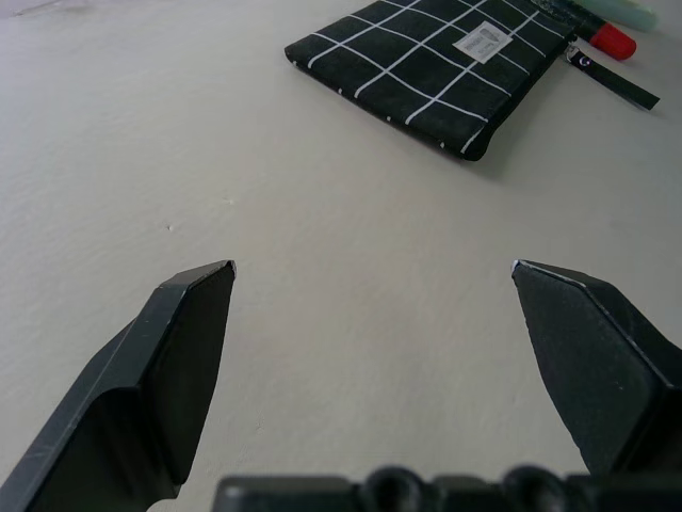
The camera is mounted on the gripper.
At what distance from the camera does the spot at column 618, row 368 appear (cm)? 6.5
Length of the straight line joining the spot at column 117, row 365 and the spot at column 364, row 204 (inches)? 5.4
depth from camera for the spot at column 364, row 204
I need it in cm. 18.6
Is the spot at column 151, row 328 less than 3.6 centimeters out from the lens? no
